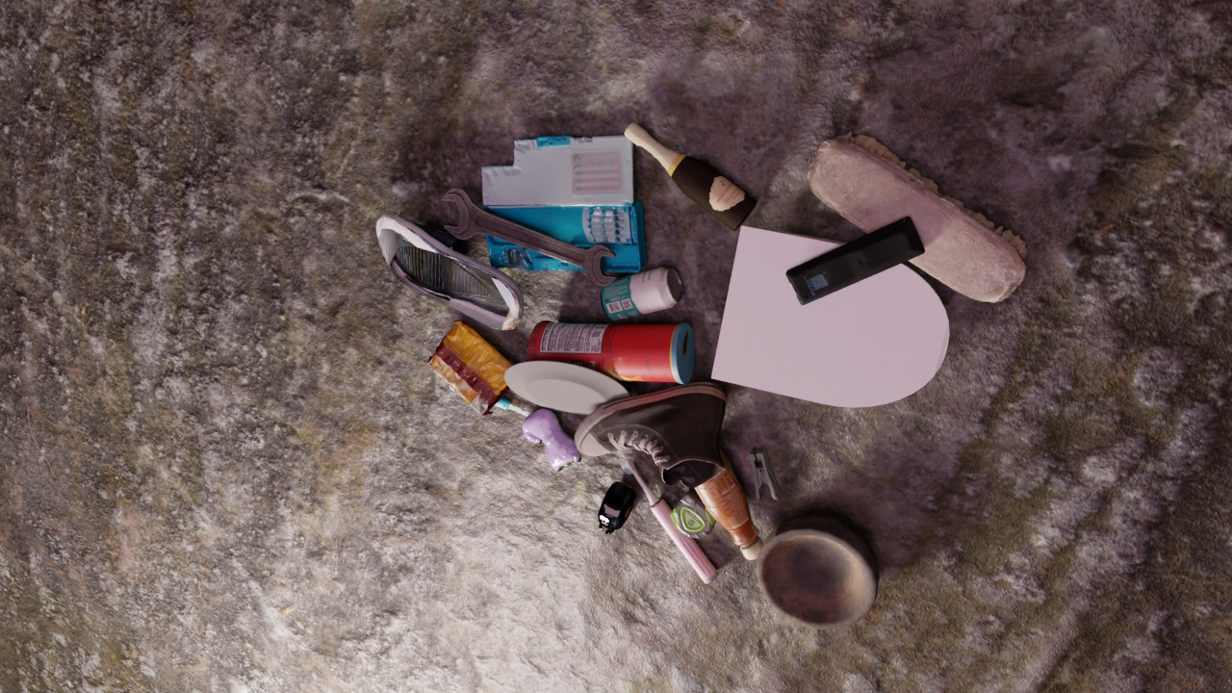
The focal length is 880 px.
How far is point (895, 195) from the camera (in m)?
0.970
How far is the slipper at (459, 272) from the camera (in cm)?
126.1
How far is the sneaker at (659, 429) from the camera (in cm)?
120.5
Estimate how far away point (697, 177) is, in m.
1.066
